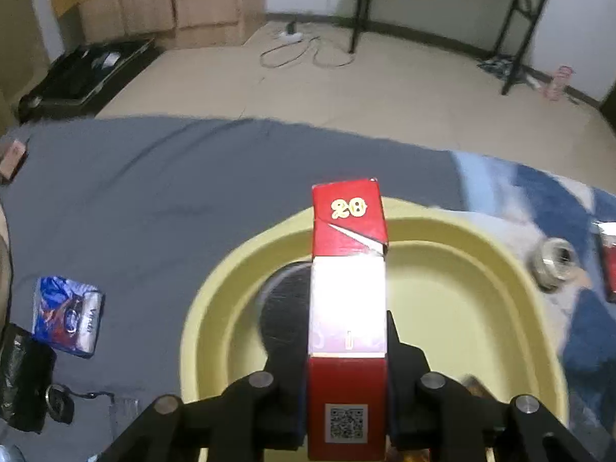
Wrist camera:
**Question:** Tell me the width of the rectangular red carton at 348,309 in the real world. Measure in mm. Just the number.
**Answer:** 24

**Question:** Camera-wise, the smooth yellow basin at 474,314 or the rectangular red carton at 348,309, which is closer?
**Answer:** rectangular red carton

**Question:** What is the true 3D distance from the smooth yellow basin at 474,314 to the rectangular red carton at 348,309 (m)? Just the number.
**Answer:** 0.156

